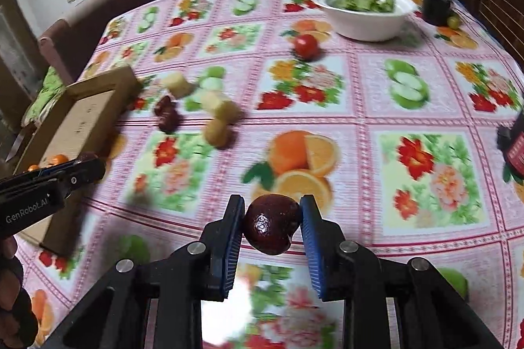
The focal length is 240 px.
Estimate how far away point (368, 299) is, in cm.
5.0
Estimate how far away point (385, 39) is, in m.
0.281
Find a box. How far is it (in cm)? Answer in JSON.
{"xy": [78, 123], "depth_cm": 31.9}
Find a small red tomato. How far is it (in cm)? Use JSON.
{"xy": [306, 45], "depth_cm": 27.8}
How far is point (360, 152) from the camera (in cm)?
19.9
